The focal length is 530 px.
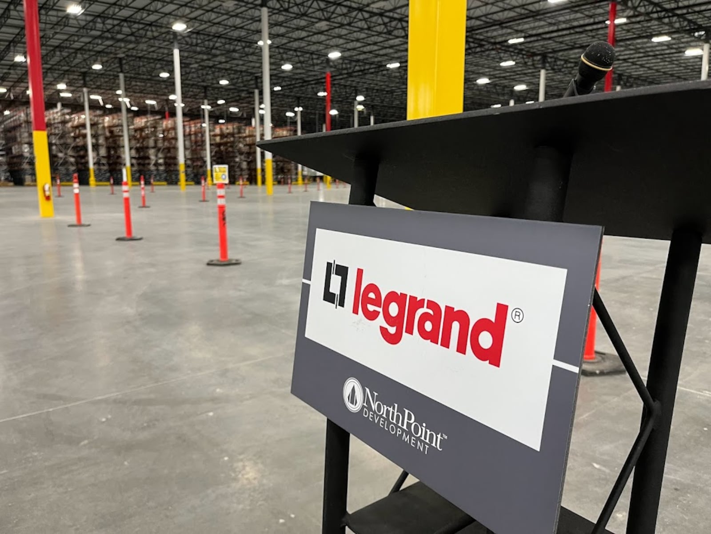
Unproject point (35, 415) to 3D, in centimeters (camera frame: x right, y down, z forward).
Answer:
(-172, 80, 282)

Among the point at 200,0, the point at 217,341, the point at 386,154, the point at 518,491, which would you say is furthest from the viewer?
the point at 200,0

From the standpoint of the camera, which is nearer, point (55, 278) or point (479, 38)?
point (55, 278)

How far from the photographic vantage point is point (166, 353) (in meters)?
3.77

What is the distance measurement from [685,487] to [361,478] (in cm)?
137

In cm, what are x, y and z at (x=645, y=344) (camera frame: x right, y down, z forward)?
(225, 60, 409)

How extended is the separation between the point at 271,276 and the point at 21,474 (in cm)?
420

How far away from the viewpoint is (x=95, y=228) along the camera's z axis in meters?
11.0

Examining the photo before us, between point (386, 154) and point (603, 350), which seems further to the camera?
point (603, 350)

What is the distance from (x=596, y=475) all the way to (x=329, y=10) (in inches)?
952

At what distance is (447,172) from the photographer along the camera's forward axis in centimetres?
111

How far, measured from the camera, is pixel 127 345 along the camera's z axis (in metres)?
3.94

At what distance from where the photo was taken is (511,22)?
76.6ft

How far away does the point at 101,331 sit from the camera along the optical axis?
428 cm

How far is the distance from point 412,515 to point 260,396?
185 cm

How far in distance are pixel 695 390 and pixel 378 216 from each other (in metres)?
3.07

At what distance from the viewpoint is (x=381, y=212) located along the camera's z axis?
1.05m

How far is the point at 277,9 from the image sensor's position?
21344 millimetres

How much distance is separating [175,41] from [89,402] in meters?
23.0

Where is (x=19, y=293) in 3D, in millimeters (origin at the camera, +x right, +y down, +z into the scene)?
(-3525, 282, 5520)

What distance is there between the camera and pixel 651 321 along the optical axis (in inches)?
182

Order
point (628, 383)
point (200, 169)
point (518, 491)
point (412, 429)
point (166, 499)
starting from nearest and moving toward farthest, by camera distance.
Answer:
1. point (518, 491)
2. point (412, 429)
3. point (166, 499)
4. point (628, 383)
5. point (200, 169)

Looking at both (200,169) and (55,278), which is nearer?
(55,278)
